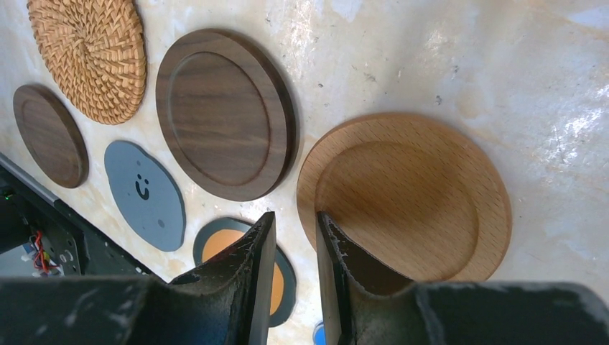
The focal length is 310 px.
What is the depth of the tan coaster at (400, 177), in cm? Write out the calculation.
Physical span ≈ 8.6 cm
Edges: (304, 162), (510, 227)
Span in pixels = √((510 - 304)² + (227 - 162)²) = 216 px
Depth = focal length · physical span / span in pixels = 310 · 8.6 / 216 = 12.3 cm
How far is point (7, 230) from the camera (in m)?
0.32
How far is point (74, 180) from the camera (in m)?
0.26
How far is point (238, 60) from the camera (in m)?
0.14
